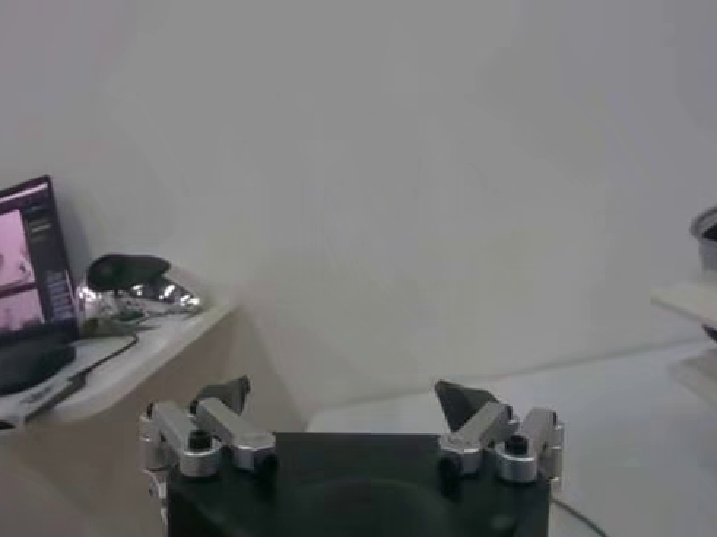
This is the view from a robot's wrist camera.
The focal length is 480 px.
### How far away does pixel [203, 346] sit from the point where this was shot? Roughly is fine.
about 0.76 meters

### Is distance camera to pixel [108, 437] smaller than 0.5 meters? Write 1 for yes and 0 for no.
0

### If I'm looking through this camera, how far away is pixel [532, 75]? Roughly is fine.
about 0.64 meters

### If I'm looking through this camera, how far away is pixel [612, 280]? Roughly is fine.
about 0.67 meters

